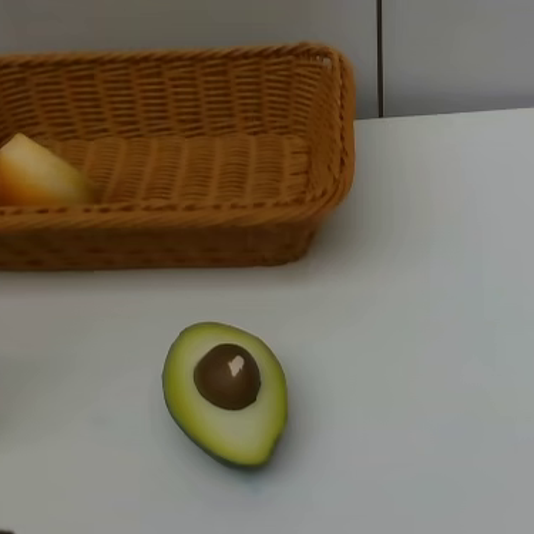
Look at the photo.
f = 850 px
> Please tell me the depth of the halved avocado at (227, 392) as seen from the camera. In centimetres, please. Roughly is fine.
44 centimetres
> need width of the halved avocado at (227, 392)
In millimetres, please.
70 millimetres
